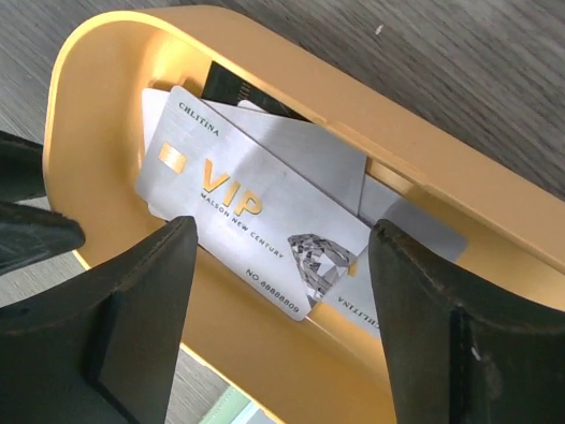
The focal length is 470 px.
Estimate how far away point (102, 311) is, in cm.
7.8
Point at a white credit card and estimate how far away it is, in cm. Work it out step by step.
Pixel: (276, 230)
Edges: (151, 136), (338, 278)
Size in the image = √((338 − 151)² + (278 − 136)²) = 235 px
Physical size ≈ 8.5 cm
Distance from the camera = focal length × physical size / size in the image = 470 × 8.5 / 235 = 17.0 cm
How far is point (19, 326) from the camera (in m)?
0.061
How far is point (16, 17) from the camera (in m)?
0.198
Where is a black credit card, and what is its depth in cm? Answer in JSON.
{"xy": [226, 90], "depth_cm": 15.3}
